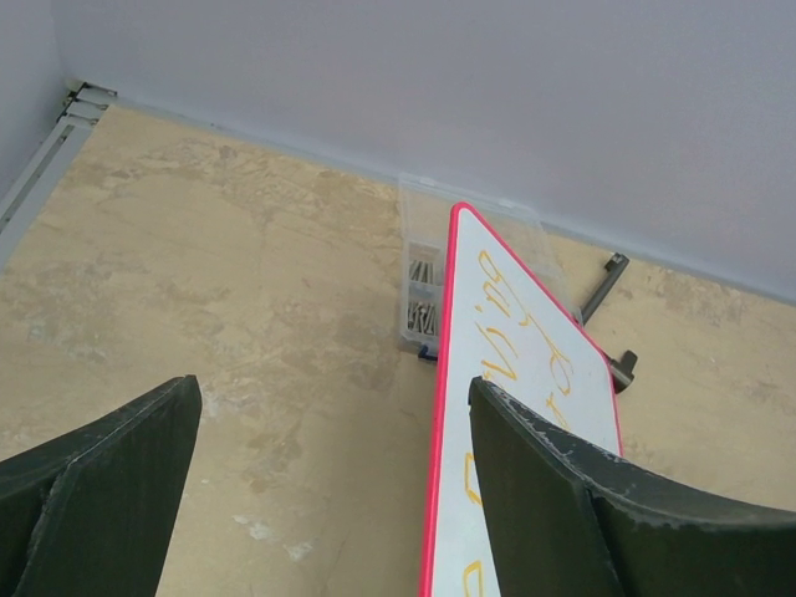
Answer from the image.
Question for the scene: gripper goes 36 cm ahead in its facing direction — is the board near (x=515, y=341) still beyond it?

no

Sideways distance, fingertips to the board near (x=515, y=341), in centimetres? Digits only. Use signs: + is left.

-13.5

